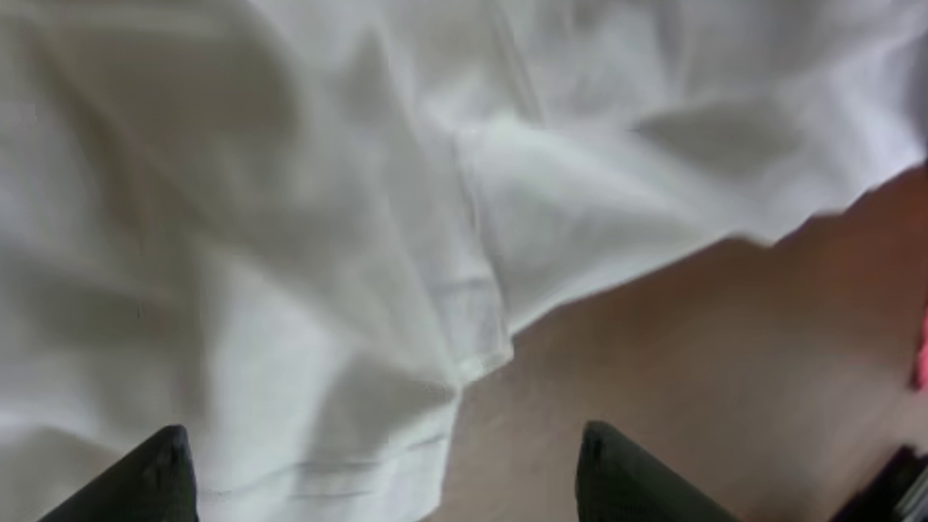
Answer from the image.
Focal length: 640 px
* **the shirt at (348, 391) lateral position vs fingertips:** left: 1.1 centimeters
* **approach-axis distance from the jaw tips to the shirt at (348, 391):** 7.1 centimeters
